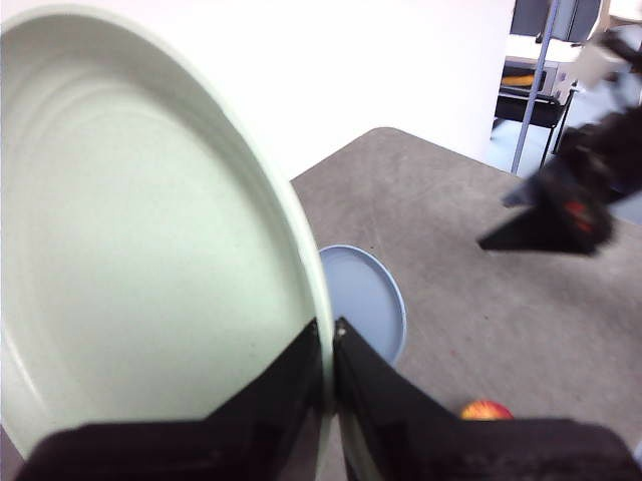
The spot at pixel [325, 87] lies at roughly 1.011 m from the camera.
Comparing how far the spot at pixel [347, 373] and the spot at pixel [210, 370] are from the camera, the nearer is the spot at pixel [347, 373].
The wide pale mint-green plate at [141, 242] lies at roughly 0.166 m from the camera.
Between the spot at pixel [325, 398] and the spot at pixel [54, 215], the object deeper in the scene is the spot at pixel [54, 215].
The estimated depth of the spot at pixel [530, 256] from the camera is 0.838 m.
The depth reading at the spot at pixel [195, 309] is 0.165 m.
